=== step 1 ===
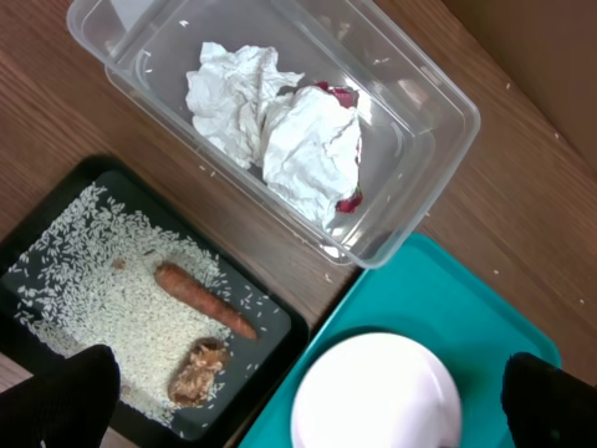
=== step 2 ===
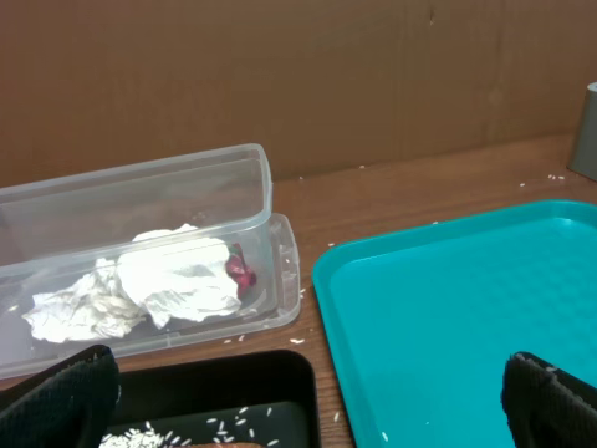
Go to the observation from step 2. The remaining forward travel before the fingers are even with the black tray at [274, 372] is thirteen centimetres.
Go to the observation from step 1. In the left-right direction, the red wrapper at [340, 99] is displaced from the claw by three centimetres right.
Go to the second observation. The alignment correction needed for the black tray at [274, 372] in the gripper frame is three centimetres left and thirteen centimetres down.
